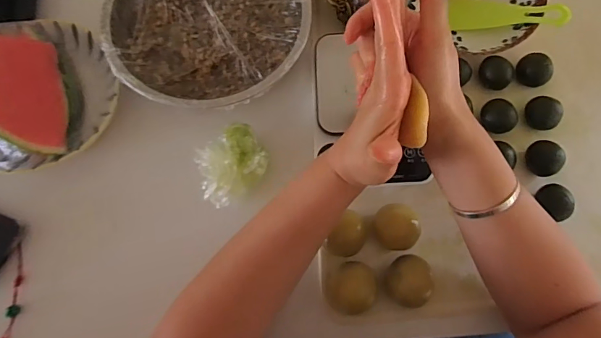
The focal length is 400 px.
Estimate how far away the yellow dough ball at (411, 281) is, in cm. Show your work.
Edge pixels: (409, 254), (409, 308)
Actual size ≈ 5.5 cm
Size in pixels = 308 − 254 = 54 px
Distance from the camera = focal length × actual size ÷ size in pixels = 400 × 5.5 ÷ 54 = 40.7 cm
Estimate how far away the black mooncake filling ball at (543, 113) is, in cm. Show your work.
Edge pixels: (524, 112), (563, 112)
Actual size ≈ 4.7 cm
Size in pixels = 563 − 524 = 39 px
Distance from the camera = focal length × actual size ÷ size in pixels = 400 × 4.7 ÷ 39 = 48.2 cm
